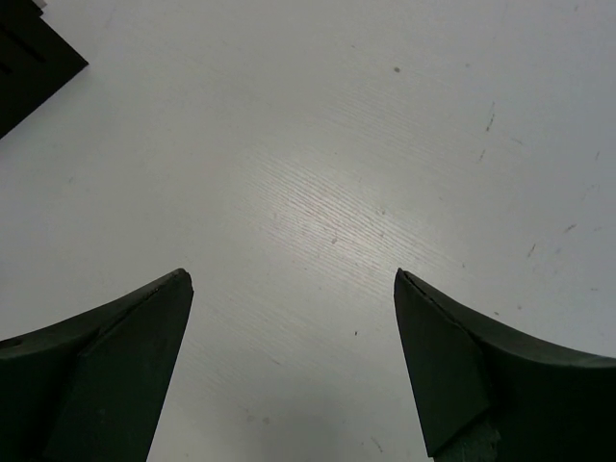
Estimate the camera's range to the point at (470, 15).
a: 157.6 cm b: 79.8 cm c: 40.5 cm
c

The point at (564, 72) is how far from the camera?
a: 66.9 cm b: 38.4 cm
b

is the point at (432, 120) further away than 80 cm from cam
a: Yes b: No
b

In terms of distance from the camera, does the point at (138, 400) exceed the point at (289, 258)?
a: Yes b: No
b

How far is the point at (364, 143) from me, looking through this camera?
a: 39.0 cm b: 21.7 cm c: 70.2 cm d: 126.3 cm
a

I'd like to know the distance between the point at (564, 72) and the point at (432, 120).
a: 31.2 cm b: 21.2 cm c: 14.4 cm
c

